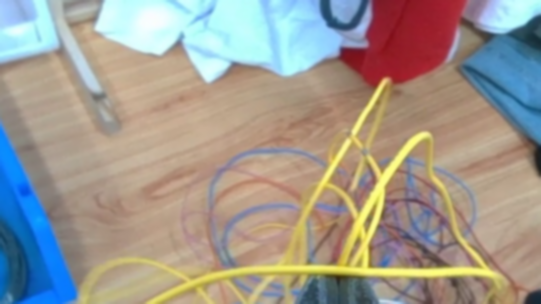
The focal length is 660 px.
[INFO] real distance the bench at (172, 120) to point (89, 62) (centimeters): 10
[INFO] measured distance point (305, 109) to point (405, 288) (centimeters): 21
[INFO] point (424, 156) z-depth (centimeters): 67
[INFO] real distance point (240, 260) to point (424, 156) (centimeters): 22
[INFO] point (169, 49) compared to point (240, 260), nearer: point (240, 260)
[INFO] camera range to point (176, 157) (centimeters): 63
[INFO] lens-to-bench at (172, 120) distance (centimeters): 65
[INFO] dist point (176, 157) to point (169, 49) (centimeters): 13
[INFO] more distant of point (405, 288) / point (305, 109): point (305, 109)
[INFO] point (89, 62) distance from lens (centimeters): 67
